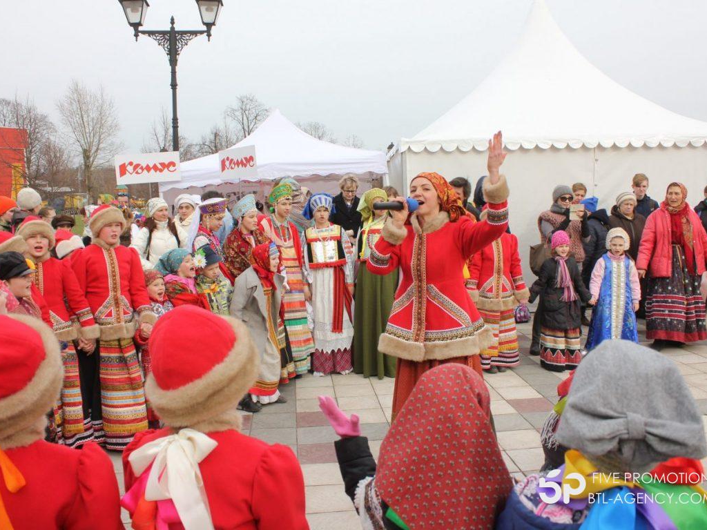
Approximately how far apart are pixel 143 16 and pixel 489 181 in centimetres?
785

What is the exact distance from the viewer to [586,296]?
265 inches

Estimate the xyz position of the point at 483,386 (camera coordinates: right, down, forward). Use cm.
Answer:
(35, 32, 164)

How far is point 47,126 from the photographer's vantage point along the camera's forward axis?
2592 centimetres

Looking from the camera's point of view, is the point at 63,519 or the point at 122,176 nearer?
the point at 63,519

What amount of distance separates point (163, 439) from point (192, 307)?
15.0 inches

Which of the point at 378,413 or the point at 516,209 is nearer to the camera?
the point at 378,413

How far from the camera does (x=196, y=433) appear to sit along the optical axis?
169 centimetres

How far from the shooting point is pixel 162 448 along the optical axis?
66.5 inches

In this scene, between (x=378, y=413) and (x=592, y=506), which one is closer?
(x=592, y=506)

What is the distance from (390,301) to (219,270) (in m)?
2.02

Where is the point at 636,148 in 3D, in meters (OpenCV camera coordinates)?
(4.41, -1.83, 9.57)

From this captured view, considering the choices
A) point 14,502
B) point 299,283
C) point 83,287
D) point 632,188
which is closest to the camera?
point 14,502

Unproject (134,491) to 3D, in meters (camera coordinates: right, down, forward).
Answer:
(-0.62, 0.65, 1.76)

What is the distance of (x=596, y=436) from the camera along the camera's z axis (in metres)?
1.34

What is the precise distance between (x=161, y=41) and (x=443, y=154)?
472 centimetres

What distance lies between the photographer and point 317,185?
1449cm

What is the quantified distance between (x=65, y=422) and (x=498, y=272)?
173 inches

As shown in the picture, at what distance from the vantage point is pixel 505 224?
346cm

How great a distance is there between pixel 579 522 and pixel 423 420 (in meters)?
0.43

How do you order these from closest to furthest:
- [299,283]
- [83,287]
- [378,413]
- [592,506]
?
[592,506] < [83,287] < [378,413] < [299,283]

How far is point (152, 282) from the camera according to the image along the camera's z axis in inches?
198

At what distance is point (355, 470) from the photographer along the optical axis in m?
1.75
